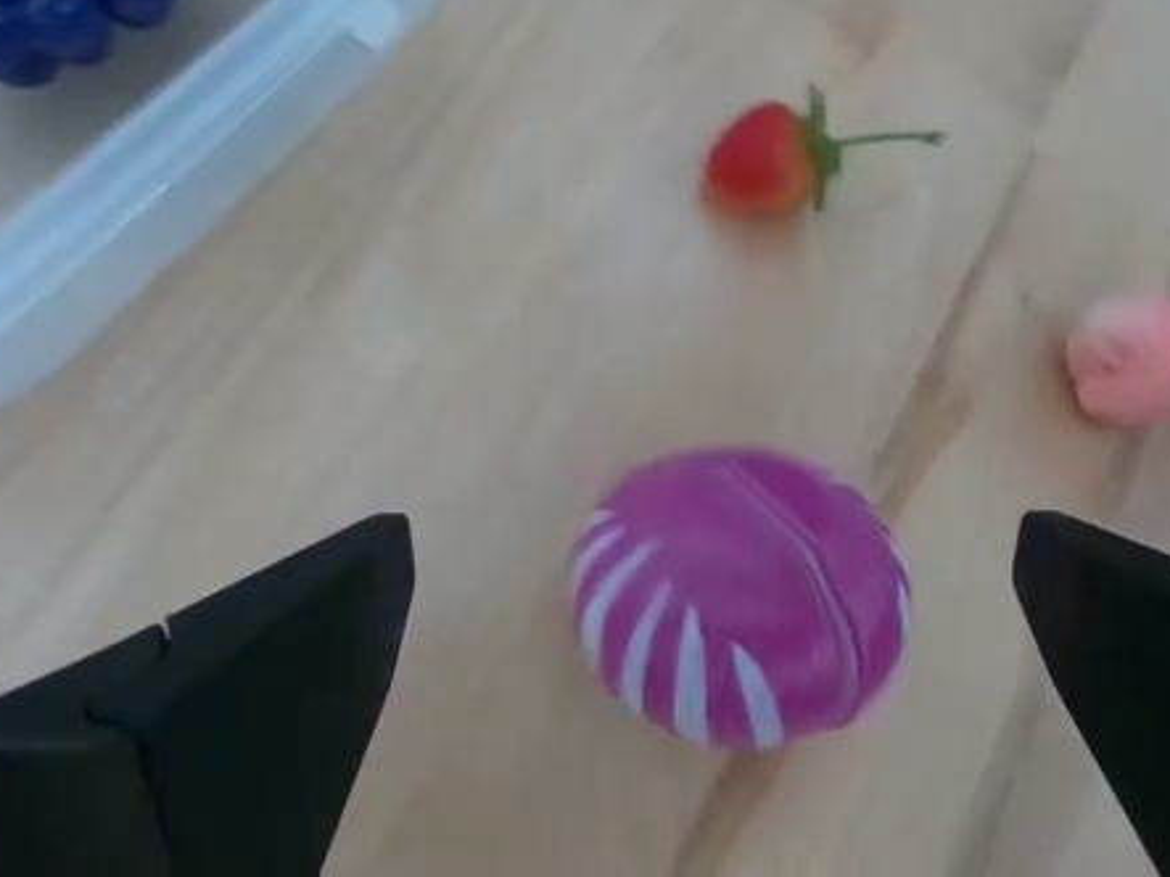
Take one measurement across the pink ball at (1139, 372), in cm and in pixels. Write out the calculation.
Real span ≈ 3.0 cm
Edge pixels: (1134, 295), (1143, 430)
Apparent span = sqrt((1143 - 1134)^2 + (430 - 295)^2) = 135 px
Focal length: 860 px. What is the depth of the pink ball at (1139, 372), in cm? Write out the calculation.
Distance = focal length * real span / apparent span = 860 * 3.0 / 135 = 19.1 cm
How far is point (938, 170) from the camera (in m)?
0.212
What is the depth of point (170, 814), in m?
0.062
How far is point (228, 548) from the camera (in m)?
0.157
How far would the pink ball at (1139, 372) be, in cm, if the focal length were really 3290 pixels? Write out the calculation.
Distance = focal length * real span / apparent span = 3290 * 3.0 / 135 = 73.1 cm
